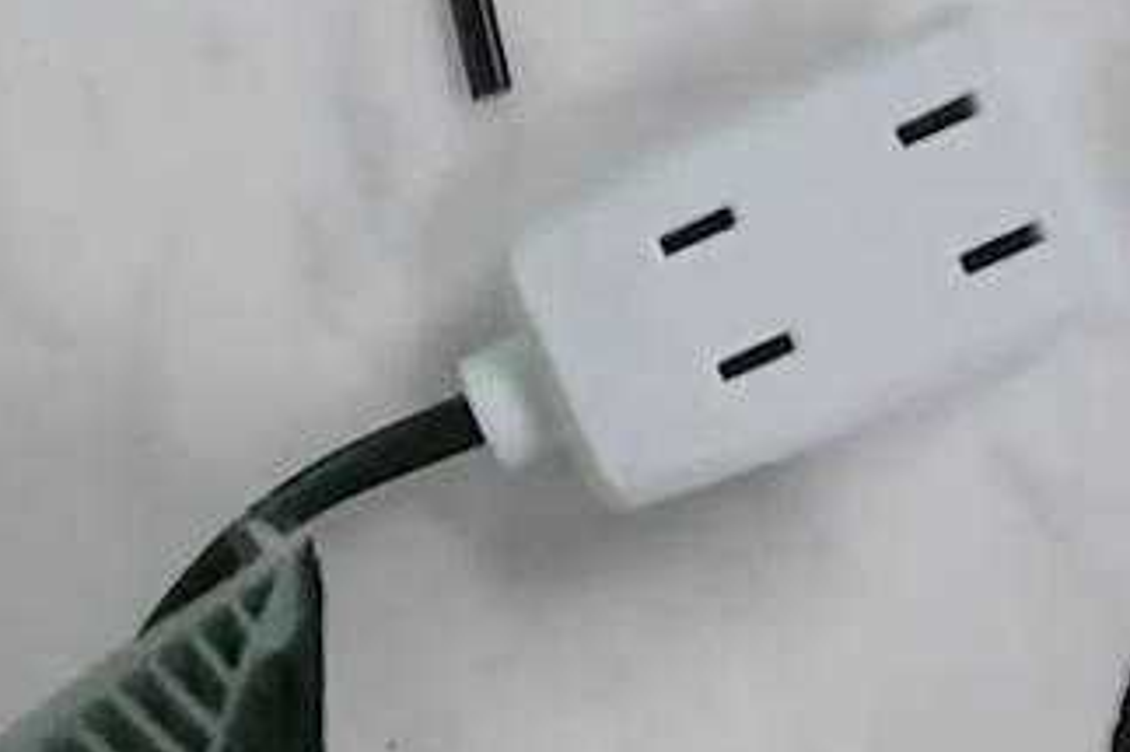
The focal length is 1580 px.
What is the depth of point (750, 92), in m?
0.151
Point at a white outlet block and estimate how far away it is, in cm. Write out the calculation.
Pixel: (806, 274)
Opposite edges: (473, 418), (1072, 147)
Apparent size = sqrt((1072 - 473)^2 + (418 - 147)^2) = 657 px
Physical size: about 5.6 cm
Depth = focal length * physical size / apparent size = 1580 * 5.6 / 657 = 13.5 cm
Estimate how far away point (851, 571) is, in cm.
14.7
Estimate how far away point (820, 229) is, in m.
0.132
